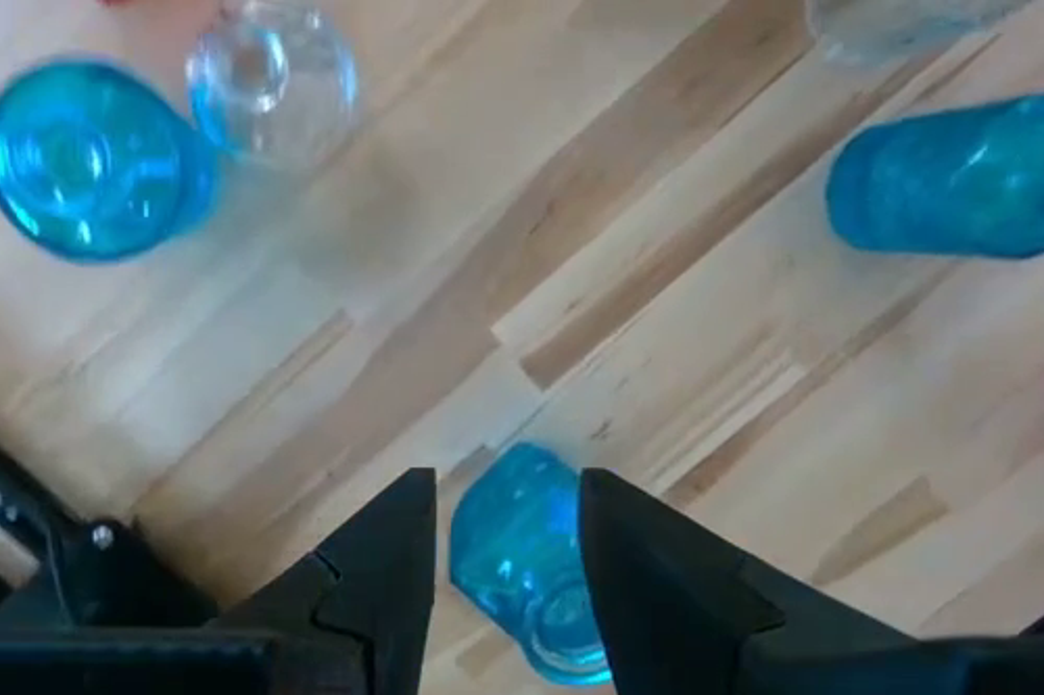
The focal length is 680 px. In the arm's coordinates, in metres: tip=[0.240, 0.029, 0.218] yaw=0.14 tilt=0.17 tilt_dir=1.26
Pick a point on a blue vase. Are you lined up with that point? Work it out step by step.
Blue vase: at (978, 180)
Spot straight below the gripper: (442, 329)
Offset right in the image: about 0.201 m
Offset up in the image: about 0.066 m
Image right, in the arm's axes = (cos(yaw), sin(yaw)) = (cos(0.14), sin(0.14)) = (0.990, 0.140)
Image up, in the arm's axes = (-sin(yaw), cos(yaw)) = (-0.140, 0.990)
Move = offset right * image right + offset up * image up = 0.201 * (0.990, 0.140) + 0.066 * (-0.140, 0.990) = (0.190, 0.093) m
New position = tip + move = (0.240, 0.029) + (0.190, 0.093) = (0.430, 0.122) m
Distance to move = sqrt(0.190^2 + 0.093^2) = 0.212 m
Lined up (within 0.02 m)? 0.212 >= 0.02, so no
